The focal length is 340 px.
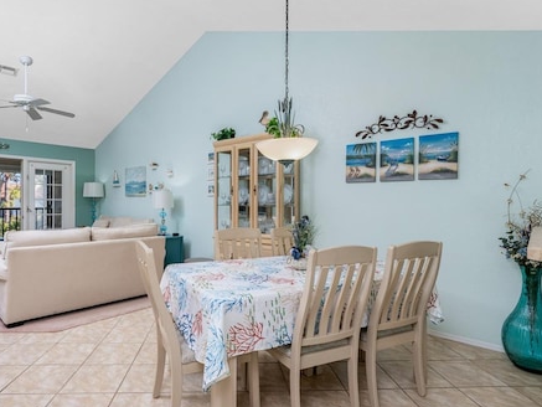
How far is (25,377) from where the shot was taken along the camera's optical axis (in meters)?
2.07

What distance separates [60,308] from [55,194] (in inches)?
170

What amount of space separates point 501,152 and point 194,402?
2.82m

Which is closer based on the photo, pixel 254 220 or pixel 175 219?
pixel 254 220

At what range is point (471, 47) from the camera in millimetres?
2908

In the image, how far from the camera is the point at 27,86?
4.70 meters

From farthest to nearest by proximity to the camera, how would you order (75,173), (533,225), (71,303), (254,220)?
(75,173), (254,220), (71,303), (533,225)

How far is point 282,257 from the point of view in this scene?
2.66 meters

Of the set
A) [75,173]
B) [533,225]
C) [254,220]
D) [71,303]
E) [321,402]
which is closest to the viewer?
[321,402]

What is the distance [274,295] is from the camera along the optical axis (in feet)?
5.51

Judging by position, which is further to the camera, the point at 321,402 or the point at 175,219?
the point at 175,219

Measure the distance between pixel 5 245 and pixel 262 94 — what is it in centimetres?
318

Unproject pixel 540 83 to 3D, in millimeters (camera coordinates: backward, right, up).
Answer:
(-2706, 1914, 866)

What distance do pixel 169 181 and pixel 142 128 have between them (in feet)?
4.25

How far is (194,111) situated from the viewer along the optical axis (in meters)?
5.05

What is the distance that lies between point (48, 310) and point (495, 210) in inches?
156

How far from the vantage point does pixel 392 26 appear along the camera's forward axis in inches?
124

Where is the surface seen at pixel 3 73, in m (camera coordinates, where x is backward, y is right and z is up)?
(-4.28, -3.70, 1.79)

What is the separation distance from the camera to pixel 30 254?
9.35 feet

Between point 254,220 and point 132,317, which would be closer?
point 132,317

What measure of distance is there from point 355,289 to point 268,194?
7.28 ft

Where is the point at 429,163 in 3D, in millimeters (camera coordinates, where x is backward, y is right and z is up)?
(-3083, 1322, 344)

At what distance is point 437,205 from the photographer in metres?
3.08
